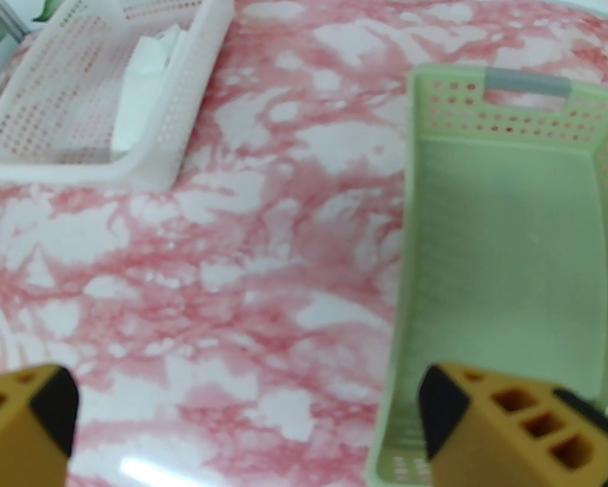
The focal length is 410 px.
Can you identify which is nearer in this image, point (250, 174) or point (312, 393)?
point (312, 393)

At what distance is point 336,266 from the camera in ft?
1.050

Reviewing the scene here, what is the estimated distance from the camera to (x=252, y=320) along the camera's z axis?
1.041ft

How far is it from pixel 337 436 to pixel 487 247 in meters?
0.186

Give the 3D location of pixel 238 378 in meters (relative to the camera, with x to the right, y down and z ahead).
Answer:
(-0.049, 0.108, 0.302)

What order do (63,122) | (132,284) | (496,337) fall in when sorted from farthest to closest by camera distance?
(63,122) > (132,284) > (496,337)

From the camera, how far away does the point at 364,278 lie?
313 millimetres

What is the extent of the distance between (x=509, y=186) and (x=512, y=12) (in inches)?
10.12

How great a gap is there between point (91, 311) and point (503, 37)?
0.534 metres

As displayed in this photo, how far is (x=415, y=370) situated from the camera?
10.91 inches

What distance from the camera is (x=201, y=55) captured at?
1.157 ft

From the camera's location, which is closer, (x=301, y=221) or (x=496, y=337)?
(x=496, y=337)

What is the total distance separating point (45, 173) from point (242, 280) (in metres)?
0.192

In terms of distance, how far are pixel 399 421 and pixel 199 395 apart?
15.8cm

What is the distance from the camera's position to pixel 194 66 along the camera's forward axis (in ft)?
1.126

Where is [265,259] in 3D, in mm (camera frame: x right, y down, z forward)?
(-32, 13, 333)

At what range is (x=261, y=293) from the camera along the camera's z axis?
1.062 feet

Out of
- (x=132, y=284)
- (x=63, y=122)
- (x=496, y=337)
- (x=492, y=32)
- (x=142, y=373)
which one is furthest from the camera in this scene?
(x=63, y=122)

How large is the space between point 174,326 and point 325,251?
143mm

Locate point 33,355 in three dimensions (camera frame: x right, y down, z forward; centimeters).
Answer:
(-27.9, 12.9, 33.8)

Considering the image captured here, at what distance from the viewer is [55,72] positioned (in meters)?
0.393

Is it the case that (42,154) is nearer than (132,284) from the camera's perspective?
No

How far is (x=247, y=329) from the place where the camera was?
31.5 centimetres
